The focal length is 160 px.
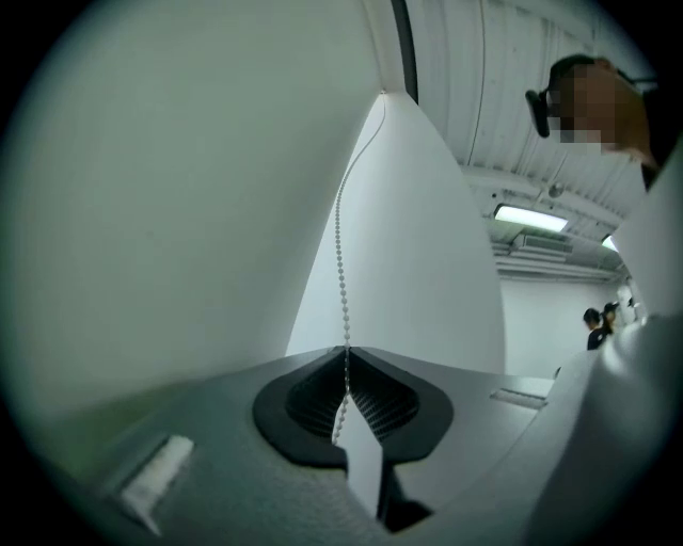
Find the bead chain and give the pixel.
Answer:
(338, 245)

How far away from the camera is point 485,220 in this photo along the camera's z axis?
5.549 ft

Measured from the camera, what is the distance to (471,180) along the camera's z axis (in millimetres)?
1203

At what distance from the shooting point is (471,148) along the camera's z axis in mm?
1066

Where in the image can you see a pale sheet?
(161, 203)
